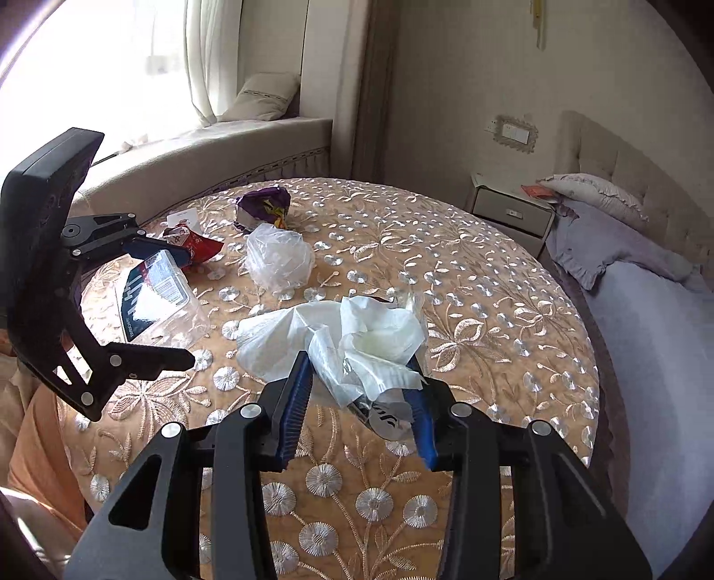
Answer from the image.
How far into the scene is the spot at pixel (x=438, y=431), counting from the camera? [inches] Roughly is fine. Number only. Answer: 3
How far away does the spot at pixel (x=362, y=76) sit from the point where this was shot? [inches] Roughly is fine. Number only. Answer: 35
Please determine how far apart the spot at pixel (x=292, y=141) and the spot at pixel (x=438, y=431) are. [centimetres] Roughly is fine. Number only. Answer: 104
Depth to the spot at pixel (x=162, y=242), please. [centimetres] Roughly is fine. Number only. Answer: 17
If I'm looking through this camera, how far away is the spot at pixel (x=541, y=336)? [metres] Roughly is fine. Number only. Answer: 0.27
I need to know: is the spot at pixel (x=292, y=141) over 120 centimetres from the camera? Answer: Nope.
